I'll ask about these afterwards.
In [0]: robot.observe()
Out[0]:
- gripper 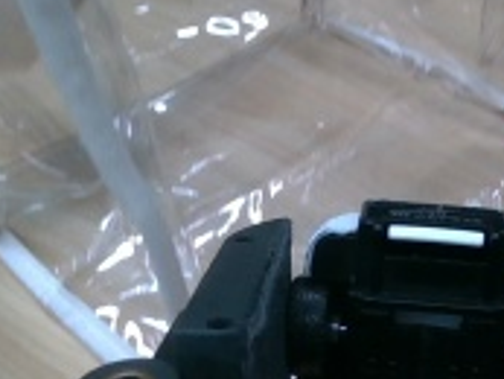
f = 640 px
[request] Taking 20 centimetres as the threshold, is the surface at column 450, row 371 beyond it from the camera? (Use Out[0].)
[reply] No.
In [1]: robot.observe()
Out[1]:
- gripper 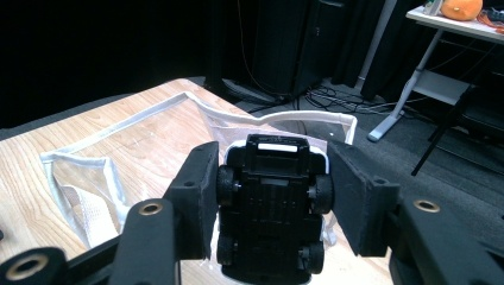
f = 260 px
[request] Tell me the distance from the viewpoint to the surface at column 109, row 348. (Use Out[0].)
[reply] 25.5 centimetres.
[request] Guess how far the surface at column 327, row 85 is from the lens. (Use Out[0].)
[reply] 37.0 centimetres.
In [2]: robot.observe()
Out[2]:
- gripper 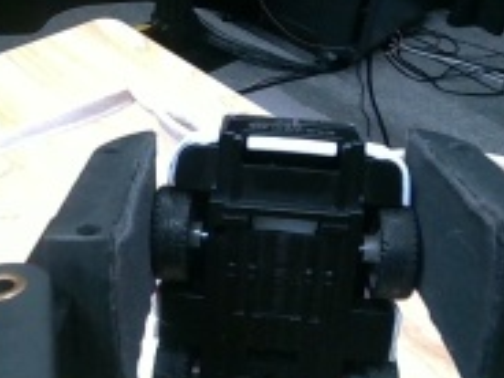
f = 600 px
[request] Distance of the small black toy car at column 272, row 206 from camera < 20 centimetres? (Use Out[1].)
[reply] Yes.
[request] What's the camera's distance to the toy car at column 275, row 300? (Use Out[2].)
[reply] 9.6 centimetres.
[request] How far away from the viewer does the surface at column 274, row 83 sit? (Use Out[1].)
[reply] 171.8 centimetres.
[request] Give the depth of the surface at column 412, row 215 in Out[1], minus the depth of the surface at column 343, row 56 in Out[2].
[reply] -166.0 centimetres.
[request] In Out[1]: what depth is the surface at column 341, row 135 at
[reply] 25.5 centimetres.
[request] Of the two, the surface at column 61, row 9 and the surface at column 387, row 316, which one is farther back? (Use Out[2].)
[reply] The surface at column 61, row 9.
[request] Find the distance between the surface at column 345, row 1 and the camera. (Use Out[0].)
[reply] 43.2 centimetres.
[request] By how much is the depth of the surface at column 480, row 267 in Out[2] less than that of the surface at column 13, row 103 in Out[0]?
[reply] 30.5 centimetres.
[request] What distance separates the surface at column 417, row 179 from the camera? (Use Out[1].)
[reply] 137.4 centimetres.
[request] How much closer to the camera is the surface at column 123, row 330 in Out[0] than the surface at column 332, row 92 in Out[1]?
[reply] 175.1 centimetres.
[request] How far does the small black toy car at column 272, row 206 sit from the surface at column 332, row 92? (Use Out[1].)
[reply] 206.1 centimetres.
